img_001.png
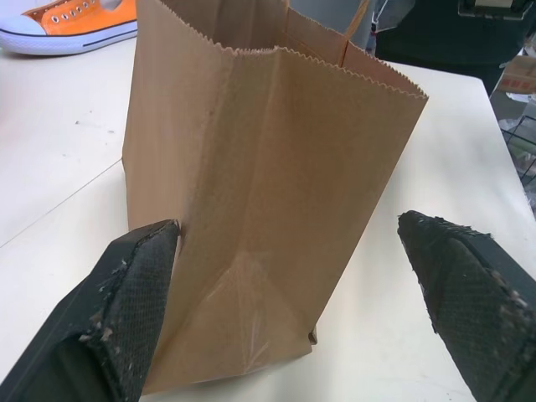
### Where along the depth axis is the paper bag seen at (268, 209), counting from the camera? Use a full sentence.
The paper bag seen at (268, 209) appears at a camera distance of 11.4 cm.

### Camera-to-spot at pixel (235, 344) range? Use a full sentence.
The spot at pixel (235, 344) has a depth from the camera of 14.1 cm.

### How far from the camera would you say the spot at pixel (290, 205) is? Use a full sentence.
The camera's distance to the spot at pixel (290, 205) comes out to 11.9 cm.

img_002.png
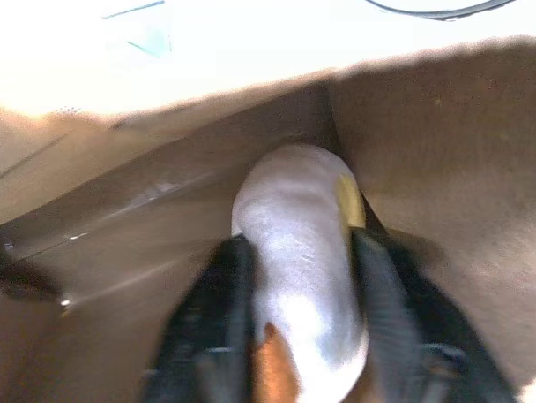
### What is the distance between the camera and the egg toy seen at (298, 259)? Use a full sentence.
The camera's distance to the egg toy seen at (298, 259) comes out to 8.6 cm.

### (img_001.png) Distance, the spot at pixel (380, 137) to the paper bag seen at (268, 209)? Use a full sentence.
The spot at pixel (380, 137) and the paper bag seen at (268, 209) are 4.5 cm apart.

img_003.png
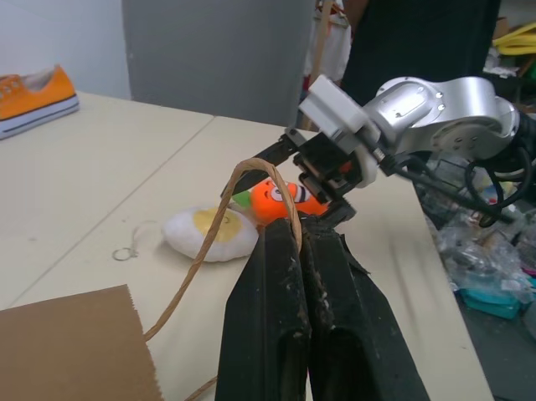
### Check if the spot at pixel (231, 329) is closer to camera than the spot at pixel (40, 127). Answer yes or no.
yes

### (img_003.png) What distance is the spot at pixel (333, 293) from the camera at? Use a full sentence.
The distance between the lens and the spot at pixel (333, 293) is 6.3 cm.

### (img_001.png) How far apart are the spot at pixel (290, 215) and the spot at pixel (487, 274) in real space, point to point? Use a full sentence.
Taking depth into account, the spot at pixel (290, 215) and the spot at pixel (487, 274) are 6.8 cm apart.

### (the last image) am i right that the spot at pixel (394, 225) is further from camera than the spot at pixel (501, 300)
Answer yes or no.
no

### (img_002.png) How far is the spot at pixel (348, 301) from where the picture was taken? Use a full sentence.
In camera coordinates, the spot at pixel (348, 301) has a depth of 8.6 cm.

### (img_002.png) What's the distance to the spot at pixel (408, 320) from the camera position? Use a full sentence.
The estimated depth of the spot at pixel (408, 320) from the camera is 6.8 cm.

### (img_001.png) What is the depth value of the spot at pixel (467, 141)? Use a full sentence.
The z-distance from the camera to the spot at pixel (467, 141) is 41.5 cm.

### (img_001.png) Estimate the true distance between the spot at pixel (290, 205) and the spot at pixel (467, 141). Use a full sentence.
From the spot at pixel (290, 205) to the spot at pixel (467, 141) it is 39.0 cm.

